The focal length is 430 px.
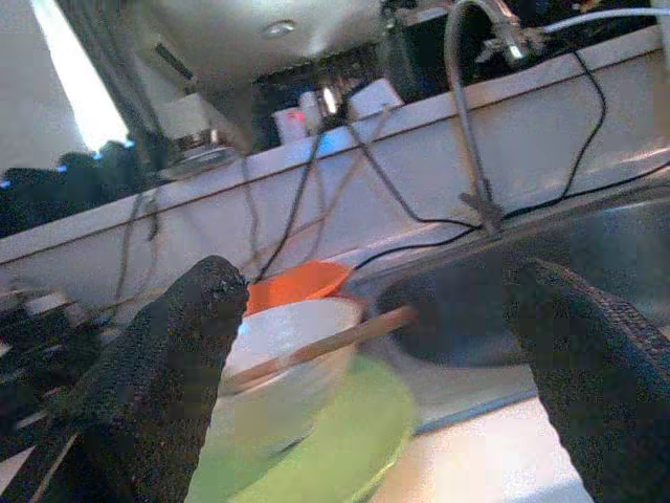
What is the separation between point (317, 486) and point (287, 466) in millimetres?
32

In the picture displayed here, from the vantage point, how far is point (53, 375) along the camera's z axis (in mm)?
585

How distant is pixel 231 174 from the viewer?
0.66 m

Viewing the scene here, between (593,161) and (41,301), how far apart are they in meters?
0.92

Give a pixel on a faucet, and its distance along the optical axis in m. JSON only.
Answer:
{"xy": [463, 113], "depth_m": 0.637}

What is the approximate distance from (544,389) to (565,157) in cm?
74.3

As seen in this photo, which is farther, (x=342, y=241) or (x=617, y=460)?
(x=342, y=241)

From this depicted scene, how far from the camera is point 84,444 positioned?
0.179ft

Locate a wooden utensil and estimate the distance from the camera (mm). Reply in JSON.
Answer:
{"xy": [325, 341], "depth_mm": 225}

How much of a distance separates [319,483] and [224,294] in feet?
0.58

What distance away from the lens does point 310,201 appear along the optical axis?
0.68m

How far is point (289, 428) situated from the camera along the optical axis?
0.831ft

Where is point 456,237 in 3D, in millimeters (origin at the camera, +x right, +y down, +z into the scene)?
(195, -25, 702)

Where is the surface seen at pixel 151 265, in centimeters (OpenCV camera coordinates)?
(-30.9, 2.2, 69.1)

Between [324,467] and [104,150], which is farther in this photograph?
[104,150]

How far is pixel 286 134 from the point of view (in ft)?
2.35

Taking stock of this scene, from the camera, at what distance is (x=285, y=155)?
0.66 metres

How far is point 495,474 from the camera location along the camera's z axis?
0.21 m

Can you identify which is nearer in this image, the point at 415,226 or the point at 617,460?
the point at 617,460
